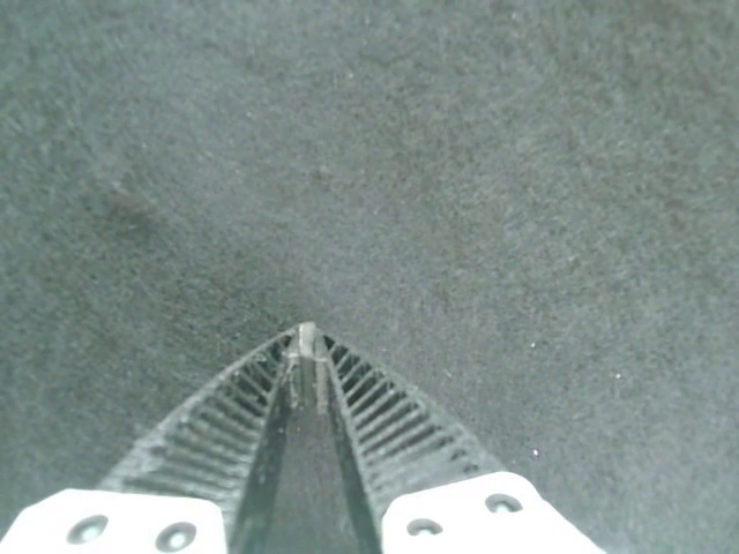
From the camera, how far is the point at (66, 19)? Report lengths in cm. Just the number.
13.4
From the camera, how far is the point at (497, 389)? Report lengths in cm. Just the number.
13.0
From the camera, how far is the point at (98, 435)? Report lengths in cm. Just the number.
13.5
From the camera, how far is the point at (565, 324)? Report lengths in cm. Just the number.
12.9
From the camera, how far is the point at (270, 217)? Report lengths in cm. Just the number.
13.2
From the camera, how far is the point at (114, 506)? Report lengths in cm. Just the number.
7.4
